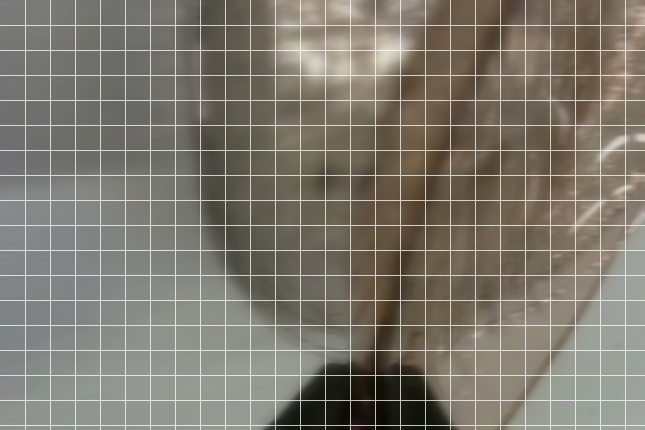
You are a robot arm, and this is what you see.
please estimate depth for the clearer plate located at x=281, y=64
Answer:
About 6.4 in
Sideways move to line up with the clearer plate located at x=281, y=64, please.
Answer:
Left by 0.8 in
